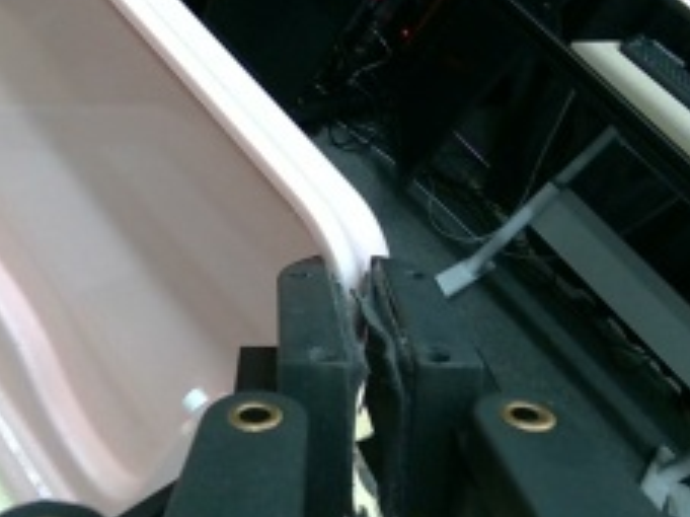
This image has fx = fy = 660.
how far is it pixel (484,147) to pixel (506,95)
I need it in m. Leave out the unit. 0.180
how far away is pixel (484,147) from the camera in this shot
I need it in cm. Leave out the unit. 223.5
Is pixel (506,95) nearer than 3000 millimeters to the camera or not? yes
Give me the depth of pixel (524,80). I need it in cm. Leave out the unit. 208.4
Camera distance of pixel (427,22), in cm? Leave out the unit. 207.0
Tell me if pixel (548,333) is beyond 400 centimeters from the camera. no
